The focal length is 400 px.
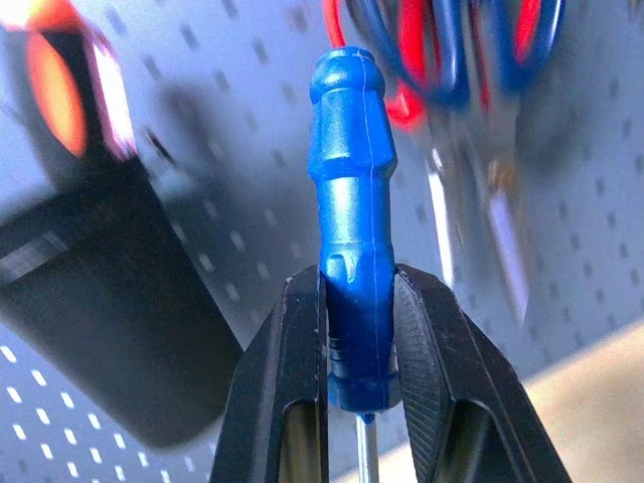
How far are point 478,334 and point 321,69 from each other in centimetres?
7.7

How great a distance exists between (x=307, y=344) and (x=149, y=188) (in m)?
0.12

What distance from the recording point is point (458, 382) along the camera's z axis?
62 millimetres

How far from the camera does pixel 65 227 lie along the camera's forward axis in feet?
0.45

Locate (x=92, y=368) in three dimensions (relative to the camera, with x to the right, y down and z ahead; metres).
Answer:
(-0.096, 0.053, 0.165)

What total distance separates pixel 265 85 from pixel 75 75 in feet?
0.31

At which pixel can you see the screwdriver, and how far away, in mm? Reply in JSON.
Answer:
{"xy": [351, 220], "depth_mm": 95}

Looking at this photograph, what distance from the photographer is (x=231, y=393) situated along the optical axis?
0.204 feet

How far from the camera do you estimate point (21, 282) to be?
0.466ft

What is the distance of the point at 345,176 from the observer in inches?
3.81

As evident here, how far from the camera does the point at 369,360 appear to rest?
94 mm

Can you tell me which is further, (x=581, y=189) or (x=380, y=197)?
(x=581, y=189)

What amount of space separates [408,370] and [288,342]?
27 millimetres

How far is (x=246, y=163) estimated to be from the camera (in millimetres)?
220

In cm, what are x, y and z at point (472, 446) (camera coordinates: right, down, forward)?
(2.3, 3.2, 6.1)

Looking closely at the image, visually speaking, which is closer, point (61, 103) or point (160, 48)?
point (61, 103)

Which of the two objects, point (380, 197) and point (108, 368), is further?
point (108, 368)

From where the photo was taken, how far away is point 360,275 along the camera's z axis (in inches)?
3.66
